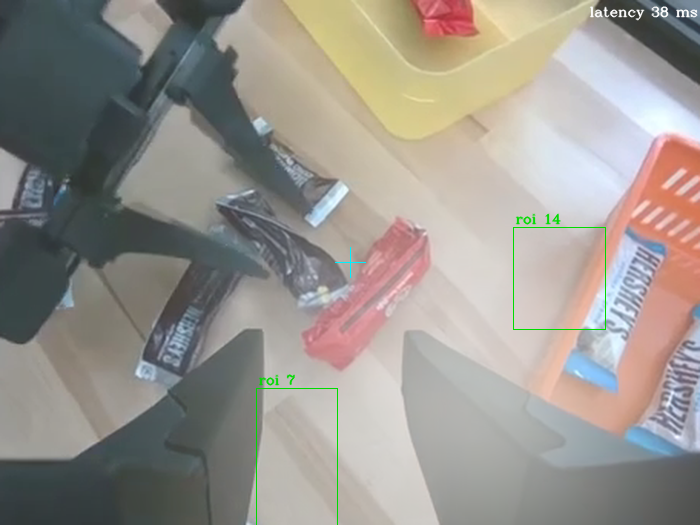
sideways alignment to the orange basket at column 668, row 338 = Right: 17.9 cm
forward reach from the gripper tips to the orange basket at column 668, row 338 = 12.9 cm
